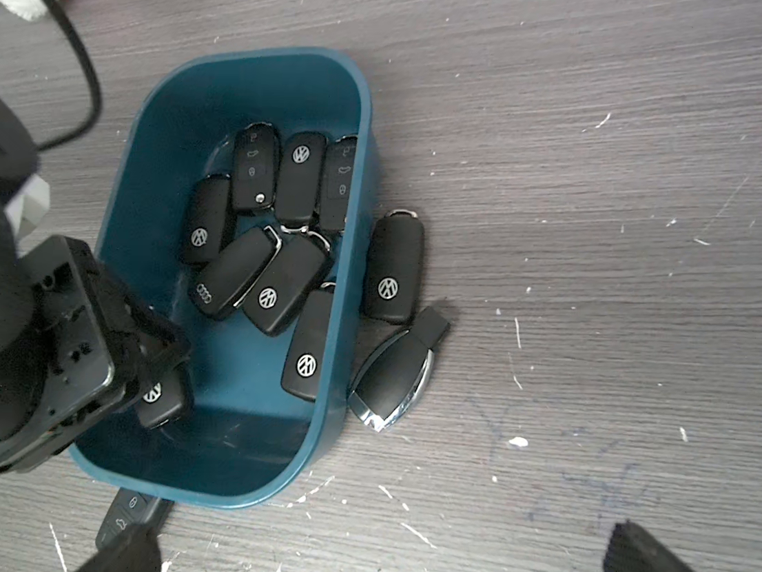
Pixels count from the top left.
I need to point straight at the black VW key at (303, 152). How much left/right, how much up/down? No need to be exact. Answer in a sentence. Depth aside, aligning with the black VW key at (303, 152) needs a move of 3 inches to the left and 1 inch up.
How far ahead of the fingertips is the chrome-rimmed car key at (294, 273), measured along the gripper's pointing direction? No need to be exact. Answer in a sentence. The along-axis distance from the fingertips to the chrome-rimmed car key at (294, 273) works out to 8 inches.
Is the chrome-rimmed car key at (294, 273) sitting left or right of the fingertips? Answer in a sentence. For alignment with the chrome-rimmed car key at (294, 273), the direction of travel is left.
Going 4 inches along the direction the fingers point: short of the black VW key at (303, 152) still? yes
